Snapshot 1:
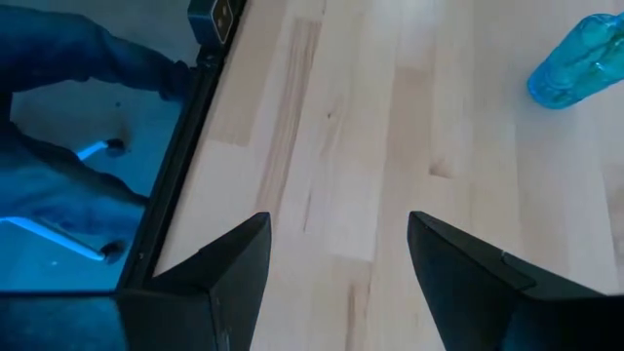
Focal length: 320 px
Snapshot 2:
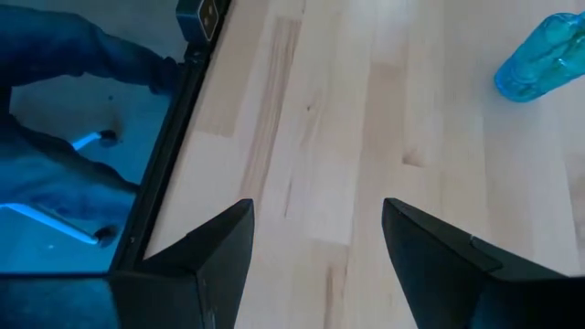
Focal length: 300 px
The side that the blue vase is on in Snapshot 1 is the right.
